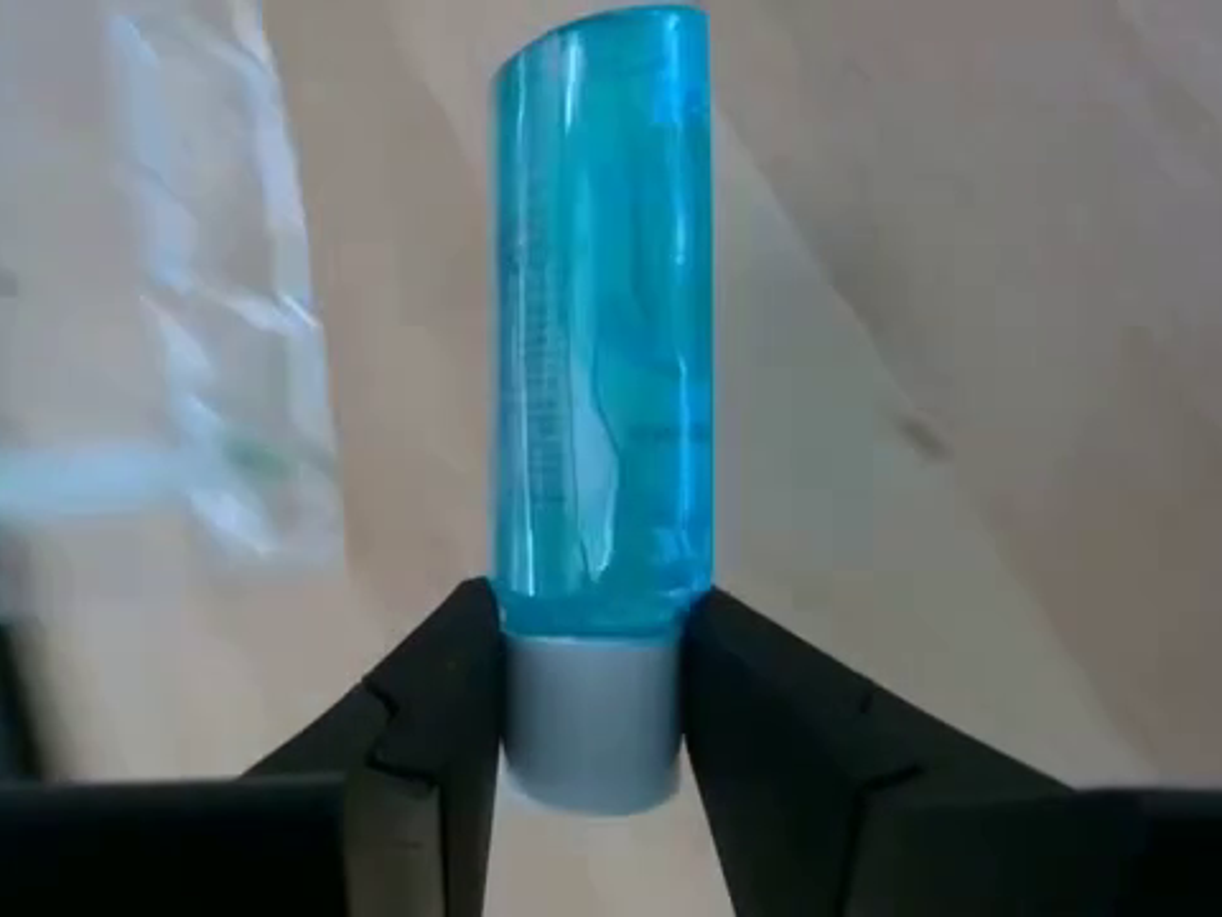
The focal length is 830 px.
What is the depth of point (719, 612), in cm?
9.3
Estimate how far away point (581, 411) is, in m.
0.091
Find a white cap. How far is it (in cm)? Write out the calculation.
Position in the image: (594, 724)
Edges: (591, 640), (591, 813)
Apparent span = 813 - 640 = 173 px
Real span ~ 2.0 cm
Distance = focal length * real span / apparent span = 830 * 2.0 / 173 = 9.6 cm
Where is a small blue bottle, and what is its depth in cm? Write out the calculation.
Position in the image: (599, 582)
Edges: (500, 410), (711, 410)
Apparent span = 711 - 500 = 211 px
Real span ~ 2.4 cm
Distance = focal length * real span / apparent span = 830 * 2.4 / 211 = 9.4 cm
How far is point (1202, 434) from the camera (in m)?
0.105
